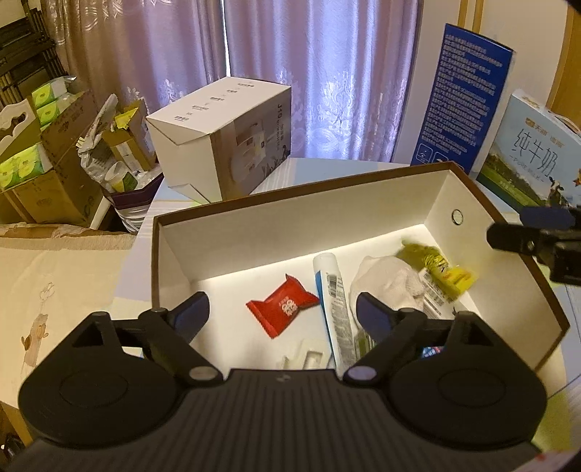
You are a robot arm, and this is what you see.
> Depth of the white tube located at (334, 305) from the viewer? Answer in centimetres.
26.0
> How far away does the red candy packet located at (281, 309) sit from the point where this was shot? Answer in centimetres.
26.8
> How much greater is the camera distance to the white carton located at (225, 134) than to the white cloth located at (384, 279)? Answer in centimetres.
5.4
> Compute the depth of the spot at (193, 204) in camera coordinates. Answer in centimetres.
39.3
> How far is the spot at (239, 163) from where the picture was taken? Answer in centimetres.
34.7
> What's nearer the camera in this picture, the spot at (249, 259) or the spot at (401, 262)?
spot at (401, 262)
> i need the depth for the spot at (372, 5)
Answer in centimetres.
79.0
